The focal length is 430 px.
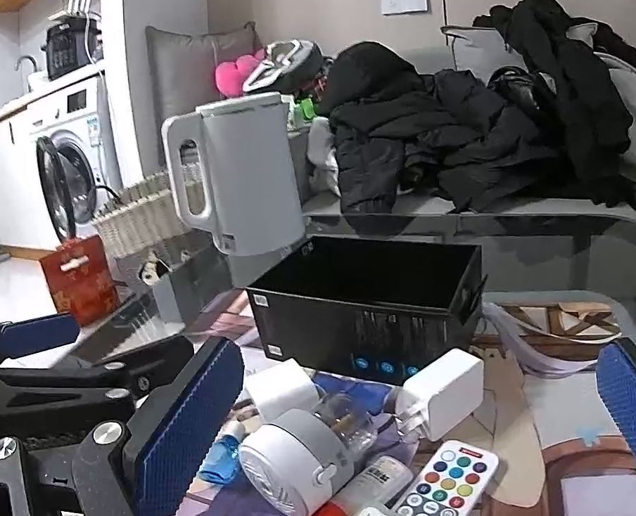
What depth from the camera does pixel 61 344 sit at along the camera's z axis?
227 mm

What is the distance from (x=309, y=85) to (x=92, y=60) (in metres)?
0.918

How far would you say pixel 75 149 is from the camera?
4.987ft

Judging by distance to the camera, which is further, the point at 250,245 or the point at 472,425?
the point at 250,245

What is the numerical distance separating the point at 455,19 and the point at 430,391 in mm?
1472

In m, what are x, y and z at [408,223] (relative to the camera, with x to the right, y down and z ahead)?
(0.145, -0.056, 0.683)

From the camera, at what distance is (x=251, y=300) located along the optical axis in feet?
1.208

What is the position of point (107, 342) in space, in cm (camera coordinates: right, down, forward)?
(-25.8, 10.3, 47.0)

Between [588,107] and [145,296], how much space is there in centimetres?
90.2

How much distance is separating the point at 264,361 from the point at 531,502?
25.6 centimetres

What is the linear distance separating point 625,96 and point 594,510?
98.2 centimetres

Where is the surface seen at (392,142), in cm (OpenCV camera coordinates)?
(18.6, -29.5, 106.1)

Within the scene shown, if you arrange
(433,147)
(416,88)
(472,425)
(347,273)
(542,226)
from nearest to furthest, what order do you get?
1. (472,425)
2. (347,273)
3. (542,226)
4. (433,147)
5. (416,88)

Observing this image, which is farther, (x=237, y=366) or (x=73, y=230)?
(x=73, y=230)

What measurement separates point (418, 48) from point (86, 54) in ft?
4.498

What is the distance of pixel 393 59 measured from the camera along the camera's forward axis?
3.887ft

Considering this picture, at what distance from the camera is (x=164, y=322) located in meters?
0.489

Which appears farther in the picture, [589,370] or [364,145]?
[364,145]

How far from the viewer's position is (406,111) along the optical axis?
3.680 feet

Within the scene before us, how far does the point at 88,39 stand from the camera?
1.511 metres

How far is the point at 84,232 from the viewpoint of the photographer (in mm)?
1554

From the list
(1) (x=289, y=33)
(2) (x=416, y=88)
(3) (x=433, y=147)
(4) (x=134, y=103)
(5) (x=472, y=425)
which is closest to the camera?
(5) (x=472, y=425)

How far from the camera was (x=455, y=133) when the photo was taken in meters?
0.996
